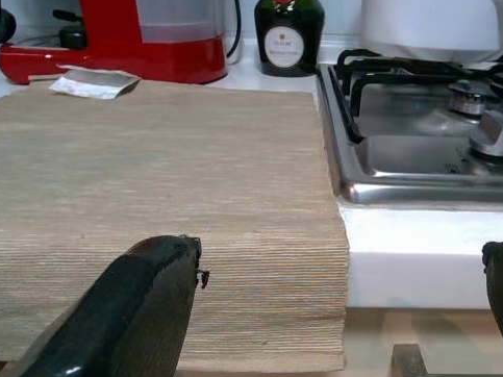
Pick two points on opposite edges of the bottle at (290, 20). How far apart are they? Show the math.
True size: about 9.7 cm
Endpoints: (255, 20), (324, 20)
Size in pixels = 324 - 255 = 69 px
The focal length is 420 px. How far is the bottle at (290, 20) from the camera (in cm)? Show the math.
Distance = focal length * true size / size in pixels = 420 * 9.7 / 69 = 59.0 cm
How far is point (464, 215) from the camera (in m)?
0.241
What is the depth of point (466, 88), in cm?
39.6
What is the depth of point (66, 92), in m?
0.454
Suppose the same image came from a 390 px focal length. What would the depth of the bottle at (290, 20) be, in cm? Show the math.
Distance = focal length * true size / size in pixels = 390 * 9.7 / 69 = 54.8 cm
